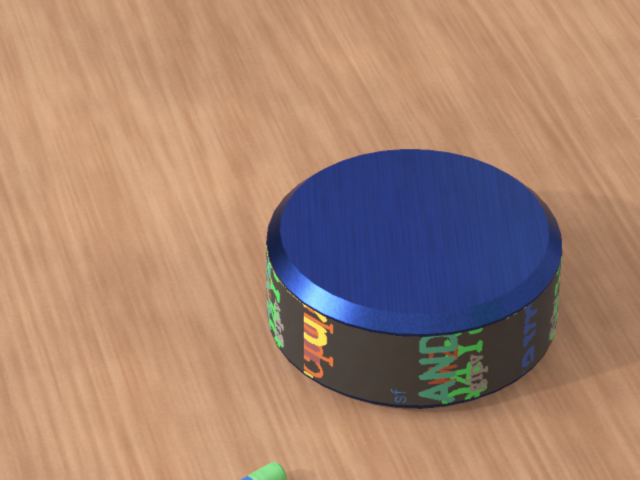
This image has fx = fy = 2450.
Seen from the camera, the point at column 457, row 260 lies at a depth of 69 cm.
Seen from the camera, the can at column 413, row 278 lies at a depth of 68 cm.
Seen from the camera, the point at column 413, row 366 lies at a depth of 68 cm.
Seen from the camera, the point at column 426, row 201 lies at a depth of 71 cm.
Seen from the camera, the point at column 374, row 219 lies at a depth of 70 cm.
